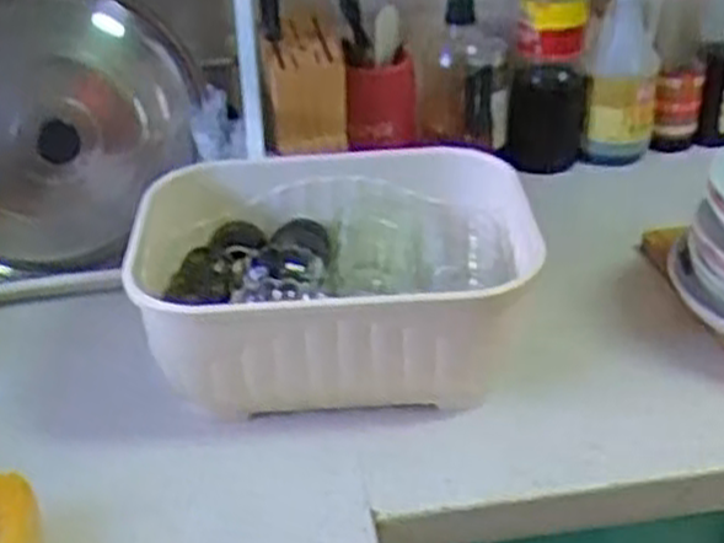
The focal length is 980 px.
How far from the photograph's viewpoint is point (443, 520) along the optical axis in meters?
0.73

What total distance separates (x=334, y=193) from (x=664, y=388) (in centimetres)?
33.7

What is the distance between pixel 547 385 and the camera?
79.0 centimetres

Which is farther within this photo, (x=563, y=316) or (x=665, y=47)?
(x=665, y=47)

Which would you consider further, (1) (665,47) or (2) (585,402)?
(1) (665,47)

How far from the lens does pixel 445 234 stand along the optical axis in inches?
33.84

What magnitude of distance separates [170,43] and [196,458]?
0.41 m

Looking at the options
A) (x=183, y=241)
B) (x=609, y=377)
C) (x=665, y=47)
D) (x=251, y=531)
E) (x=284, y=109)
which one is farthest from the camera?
(x=665, y=47)

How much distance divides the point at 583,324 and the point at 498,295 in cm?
15.5

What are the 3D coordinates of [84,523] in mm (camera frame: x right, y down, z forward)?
(-204, 185, 716)

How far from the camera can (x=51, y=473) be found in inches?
29.52

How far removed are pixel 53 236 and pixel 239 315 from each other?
1.096 ft

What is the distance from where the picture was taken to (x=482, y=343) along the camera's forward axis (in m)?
0.75

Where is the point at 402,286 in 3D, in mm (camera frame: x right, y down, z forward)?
(36, 14, 867)

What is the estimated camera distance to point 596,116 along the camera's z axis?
1127mm

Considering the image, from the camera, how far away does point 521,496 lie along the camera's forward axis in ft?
2.51

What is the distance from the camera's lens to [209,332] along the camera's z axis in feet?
2.40

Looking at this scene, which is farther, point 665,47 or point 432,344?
point 665,47

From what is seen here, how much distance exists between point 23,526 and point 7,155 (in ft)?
1.28

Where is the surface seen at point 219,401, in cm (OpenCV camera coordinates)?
(-11.5, 10.5, 79.2)

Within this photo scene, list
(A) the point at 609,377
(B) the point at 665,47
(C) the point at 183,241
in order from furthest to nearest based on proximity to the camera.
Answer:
(B) the point at 665,47 → (C) the point at 183,241 → (A) the point at 609,377

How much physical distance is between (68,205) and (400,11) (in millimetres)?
382

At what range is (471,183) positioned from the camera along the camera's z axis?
887mm
